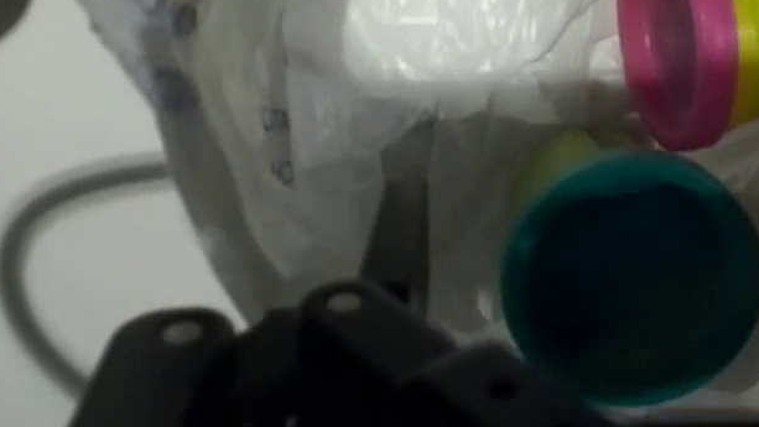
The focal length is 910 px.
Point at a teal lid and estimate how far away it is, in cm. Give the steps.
Position in the image: (634, 256)
Opposite edges: (577, 170), (688, 391)
Span in the image = sqrt((688 - 577)**2 + (391 - 170)**2) = 247 px
Physical span ~ 4.8 cm
Depth = focal length * physical span / span in the image = 910 * 4.8 / 247 = 17.7 cm
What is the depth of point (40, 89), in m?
0.213
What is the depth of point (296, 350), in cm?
11.2
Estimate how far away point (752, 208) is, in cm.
22.5
